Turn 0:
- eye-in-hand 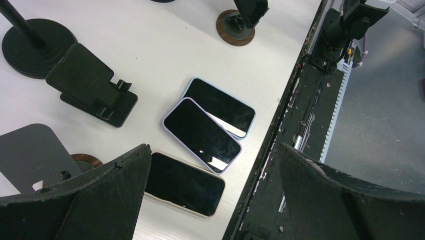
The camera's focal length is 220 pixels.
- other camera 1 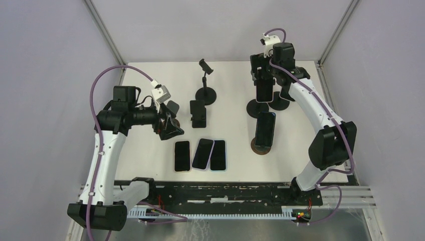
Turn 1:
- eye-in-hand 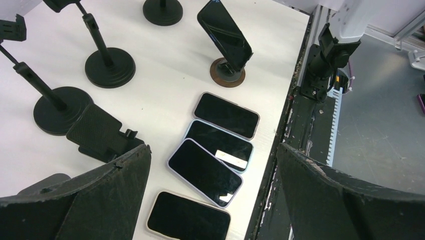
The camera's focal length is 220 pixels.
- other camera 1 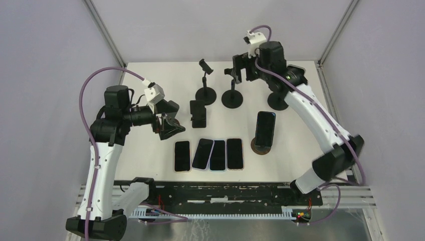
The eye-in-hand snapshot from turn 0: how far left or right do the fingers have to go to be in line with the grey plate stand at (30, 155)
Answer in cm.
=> 22.0 centimetres left.
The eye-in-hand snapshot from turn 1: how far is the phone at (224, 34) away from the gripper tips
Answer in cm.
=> Approximately 36.9 centimetres.
